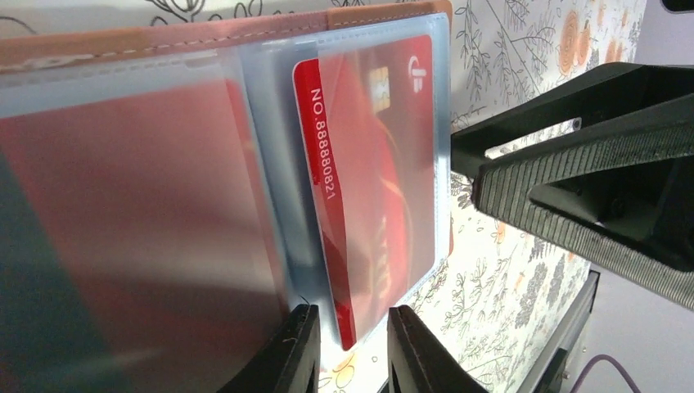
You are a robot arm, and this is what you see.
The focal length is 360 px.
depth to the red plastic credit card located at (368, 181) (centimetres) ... 9.8
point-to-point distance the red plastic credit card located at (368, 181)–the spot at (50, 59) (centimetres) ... 7.0
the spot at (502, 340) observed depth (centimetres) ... 27.3
